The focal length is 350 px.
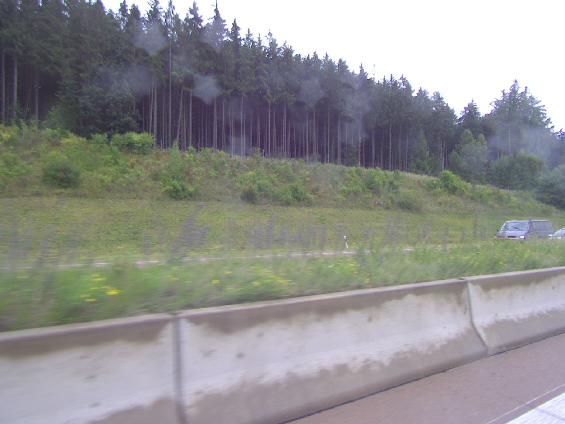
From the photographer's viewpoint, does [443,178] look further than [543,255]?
Yes

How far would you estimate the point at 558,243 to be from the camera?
7.41 m

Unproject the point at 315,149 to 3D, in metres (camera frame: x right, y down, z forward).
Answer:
(6.80, -12.78, 75.80)

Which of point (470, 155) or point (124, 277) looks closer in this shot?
point (124, 277)

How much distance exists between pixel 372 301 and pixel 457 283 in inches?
55.7

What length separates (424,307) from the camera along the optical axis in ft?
12.6

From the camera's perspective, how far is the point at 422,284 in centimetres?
392

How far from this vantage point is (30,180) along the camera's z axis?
27348 millimetres

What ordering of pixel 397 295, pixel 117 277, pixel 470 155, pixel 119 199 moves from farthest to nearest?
pixel 470 155
pixel 119 199
pixel 397 295
pixel 117 277

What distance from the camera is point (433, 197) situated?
57.8 metres

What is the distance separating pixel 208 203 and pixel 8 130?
1966cm

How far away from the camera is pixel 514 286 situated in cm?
493

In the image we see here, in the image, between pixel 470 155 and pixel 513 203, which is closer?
pixel 513 203

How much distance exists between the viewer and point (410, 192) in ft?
160

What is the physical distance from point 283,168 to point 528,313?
4355cm

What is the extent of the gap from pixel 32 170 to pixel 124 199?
331 inches

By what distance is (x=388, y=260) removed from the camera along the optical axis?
497 cm

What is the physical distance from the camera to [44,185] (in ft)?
87.9

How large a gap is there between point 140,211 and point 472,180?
64.7 meters

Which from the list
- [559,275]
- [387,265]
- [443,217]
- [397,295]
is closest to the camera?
[397,295]

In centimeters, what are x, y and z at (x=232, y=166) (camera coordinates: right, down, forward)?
(-615, -536, 4320)

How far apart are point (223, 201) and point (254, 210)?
10.5ft

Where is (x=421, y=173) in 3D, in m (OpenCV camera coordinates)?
(27.13, -7.24, 71.28)
